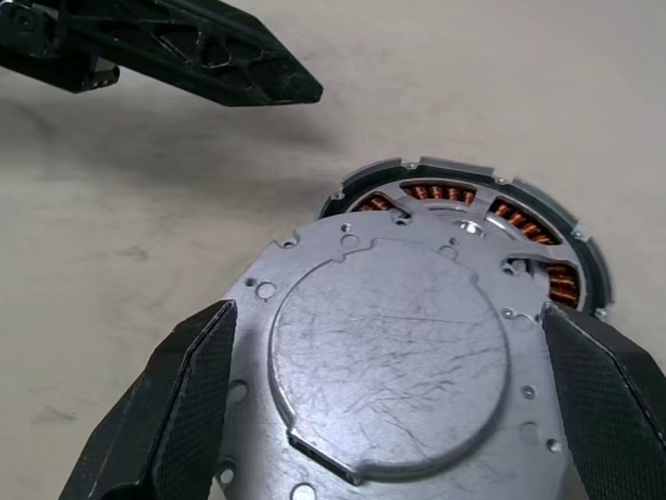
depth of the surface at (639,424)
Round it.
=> 7 centimetres
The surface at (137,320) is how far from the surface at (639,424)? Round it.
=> 13 centimetres
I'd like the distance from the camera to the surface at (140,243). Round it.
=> 17 centimetres
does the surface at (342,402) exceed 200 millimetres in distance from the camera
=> No
